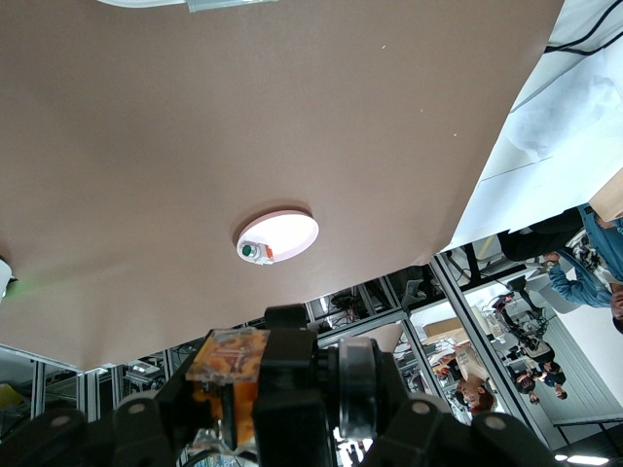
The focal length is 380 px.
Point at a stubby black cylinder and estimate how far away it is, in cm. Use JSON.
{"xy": [356, 387], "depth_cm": 12.1}
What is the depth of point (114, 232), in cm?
64.6
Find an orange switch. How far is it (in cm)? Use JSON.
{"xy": [233, 373], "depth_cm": 12.2}
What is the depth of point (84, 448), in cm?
10.1
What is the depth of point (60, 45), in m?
0.389
